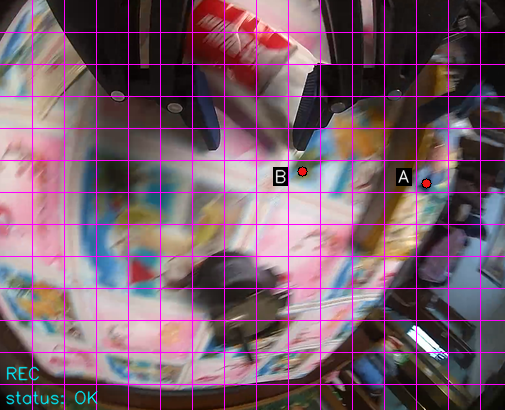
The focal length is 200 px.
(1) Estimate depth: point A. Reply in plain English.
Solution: Its depth is about 168 millimetres.
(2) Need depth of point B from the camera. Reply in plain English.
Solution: Point B sits about 158 millimetres away.
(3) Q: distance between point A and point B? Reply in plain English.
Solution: approx 165 millimetres
